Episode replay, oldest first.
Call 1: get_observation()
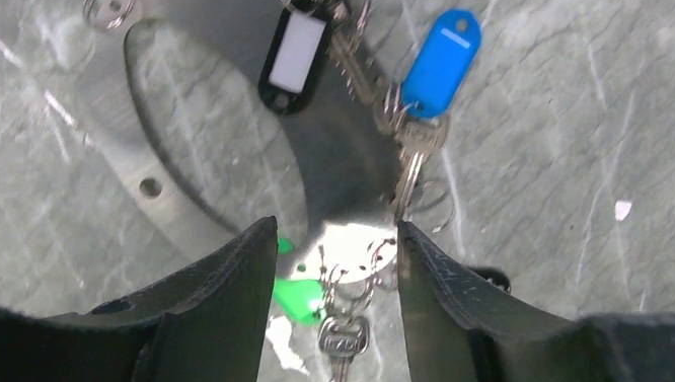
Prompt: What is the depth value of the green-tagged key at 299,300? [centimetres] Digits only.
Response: 21.0

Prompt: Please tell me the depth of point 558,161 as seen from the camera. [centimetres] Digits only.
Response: 19.8

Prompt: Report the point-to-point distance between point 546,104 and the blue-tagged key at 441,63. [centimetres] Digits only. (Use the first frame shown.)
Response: 5.4

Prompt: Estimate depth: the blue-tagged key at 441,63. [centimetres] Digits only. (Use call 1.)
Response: 18.0

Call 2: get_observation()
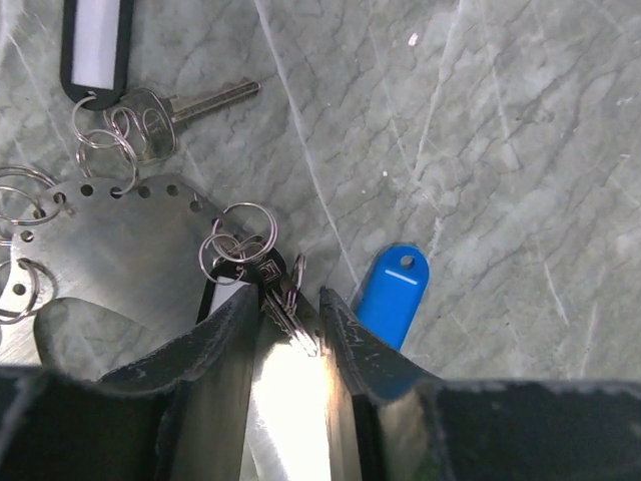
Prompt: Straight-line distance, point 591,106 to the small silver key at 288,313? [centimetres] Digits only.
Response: 14.1

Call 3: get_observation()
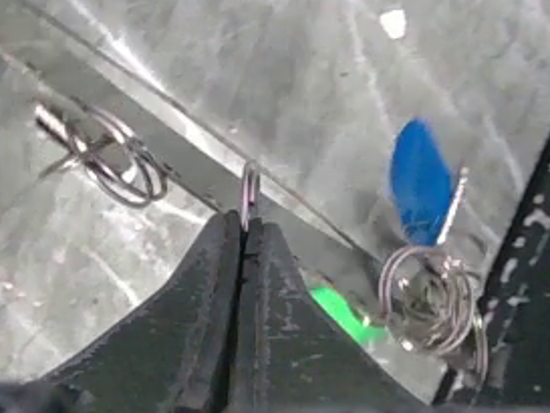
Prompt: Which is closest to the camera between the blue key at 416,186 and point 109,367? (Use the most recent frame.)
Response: point 109,367

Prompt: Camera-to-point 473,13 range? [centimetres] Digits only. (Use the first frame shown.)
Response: 18.2

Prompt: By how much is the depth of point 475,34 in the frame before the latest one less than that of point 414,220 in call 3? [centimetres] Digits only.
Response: 15.2

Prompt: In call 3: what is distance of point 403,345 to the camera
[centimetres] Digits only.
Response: 31.4

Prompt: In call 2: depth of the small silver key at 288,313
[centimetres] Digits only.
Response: 16.4

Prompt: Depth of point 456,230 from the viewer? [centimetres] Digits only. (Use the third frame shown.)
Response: 31.5

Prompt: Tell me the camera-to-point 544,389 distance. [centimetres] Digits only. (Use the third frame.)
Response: 32.6

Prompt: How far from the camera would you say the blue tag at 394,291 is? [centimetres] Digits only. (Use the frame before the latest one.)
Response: 16.5

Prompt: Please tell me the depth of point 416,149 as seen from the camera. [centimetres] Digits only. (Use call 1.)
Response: 19.5

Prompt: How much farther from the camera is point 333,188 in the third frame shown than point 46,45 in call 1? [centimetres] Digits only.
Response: 12.2

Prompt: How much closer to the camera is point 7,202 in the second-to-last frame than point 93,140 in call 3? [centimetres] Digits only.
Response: 13.7

